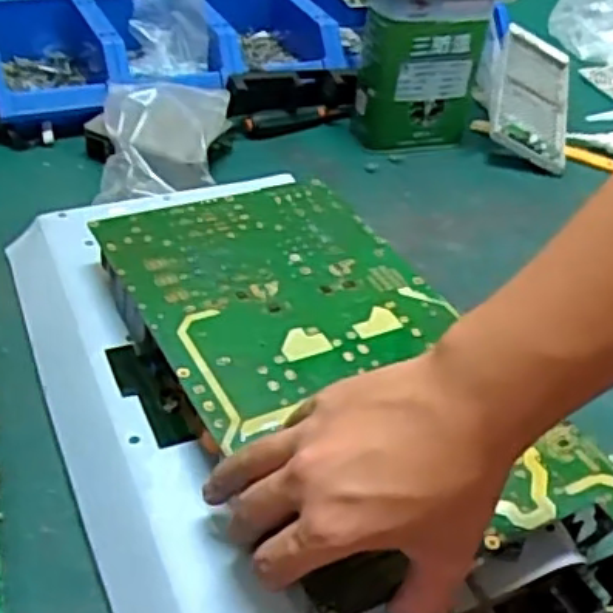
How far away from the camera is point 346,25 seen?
1.07 metres

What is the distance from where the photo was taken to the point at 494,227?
2.615 ft

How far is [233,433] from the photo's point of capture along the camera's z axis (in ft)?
1.58

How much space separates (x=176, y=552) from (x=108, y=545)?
0.133 ft

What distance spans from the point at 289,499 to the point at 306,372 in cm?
14.2

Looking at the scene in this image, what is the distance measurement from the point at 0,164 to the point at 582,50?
76.5 cm

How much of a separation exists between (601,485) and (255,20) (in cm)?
73.6

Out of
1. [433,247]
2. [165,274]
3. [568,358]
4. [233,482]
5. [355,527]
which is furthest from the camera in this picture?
[433,247]

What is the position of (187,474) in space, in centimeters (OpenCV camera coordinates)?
(-6.9, 9.7, 50.1)

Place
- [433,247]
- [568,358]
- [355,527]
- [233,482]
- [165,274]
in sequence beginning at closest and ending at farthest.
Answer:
[568,358] → [355,527] → [233,482] → [165,274] → [433,247]

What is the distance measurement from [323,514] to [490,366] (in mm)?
95

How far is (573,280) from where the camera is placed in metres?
0.33

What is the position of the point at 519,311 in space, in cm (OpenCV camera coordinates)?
(8.5, 0.2, 35.1)

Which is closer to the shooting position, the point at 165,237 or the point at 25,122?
the point at 165,237

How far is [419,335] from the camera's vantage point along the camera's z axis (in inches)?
22.16

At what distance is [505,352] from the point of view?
0.35 metres

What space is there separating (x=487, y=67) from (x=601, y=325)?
0.67 m

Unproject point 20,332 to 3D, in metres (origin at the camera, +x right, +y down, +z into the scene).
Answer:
(-0.208, 0.019, 0.622)

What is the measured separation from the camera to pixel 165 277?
0.58m

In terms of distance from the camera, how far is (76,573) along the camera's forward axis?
1.607 ft

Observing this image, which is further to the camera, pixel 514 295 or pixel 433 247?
pixel 433 247

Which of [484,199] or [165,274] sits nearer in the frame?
[165,274]

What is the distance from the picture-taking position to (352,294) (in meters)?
0.59
